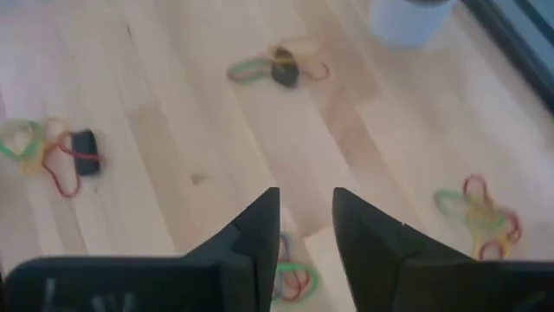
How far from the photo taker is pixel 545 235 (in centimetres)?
34.4

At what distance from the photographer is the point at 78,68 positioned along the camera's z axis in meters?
0.386

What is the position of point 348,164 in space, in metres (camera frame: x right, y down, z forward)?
(0.094, 0.013, 0.361)

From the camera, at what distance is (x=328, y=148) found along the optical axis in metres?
0.366

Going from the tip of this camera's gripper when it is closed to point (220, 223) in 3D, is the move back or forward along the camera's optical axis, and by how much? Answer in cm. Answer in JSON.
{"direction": "forward", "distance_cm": 22.9}

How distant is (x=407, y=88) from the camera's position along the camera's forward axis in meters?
0.391

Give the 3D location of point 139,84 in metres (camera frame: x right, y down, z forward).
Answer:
(-0.186, -0.095, 0.382)

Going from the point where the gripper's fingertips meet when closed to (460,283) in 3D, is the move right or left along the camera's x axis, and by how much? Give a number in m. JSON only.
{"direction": "right", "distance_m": 0.018}

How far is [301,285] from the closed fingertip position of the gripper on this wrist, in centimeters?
25.1

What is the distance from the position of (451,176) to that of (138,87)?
43.2 centimetres

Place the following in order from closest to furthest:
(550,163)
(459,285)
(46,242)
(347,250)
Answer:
(459,285)
(347,250)
(46,242)
(550,163)

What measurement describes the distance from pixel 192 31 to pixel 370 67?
0.261m

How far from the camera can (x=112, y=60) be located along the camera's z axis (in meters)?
0.391

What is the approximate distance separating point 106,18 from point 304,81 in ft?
0.998

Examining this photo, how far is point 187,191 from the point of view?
34.7 centimetres

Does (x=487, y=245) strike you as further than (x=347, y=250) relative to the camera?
Yes

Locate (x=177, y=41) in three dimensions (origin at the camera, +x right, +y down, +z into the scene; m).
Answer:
(-0.141, -0.162, 0.401)

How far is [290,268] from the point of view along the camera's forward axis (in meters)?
0.326

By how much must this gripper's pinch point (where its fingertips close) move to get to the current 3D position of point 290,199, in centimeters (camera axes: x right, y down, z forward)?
(0.8, 3.8, 23.8)

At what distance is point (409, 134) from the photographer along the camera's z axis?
374 mm

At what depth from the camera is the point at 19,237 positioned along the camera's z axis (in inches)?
12.91

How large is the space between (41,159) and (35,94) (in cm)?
9.4

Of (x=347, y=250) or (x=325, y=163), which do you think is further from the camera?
(x=325, y=163)

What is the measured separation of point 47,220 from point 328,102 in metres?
0.381

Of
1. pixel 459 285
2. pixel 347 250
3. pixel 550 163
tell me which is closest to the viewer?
pixel 459 285

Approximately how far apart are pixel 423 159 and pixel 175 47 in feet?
1.229

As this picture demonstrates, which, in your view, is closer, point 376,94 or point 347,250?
point 347,250
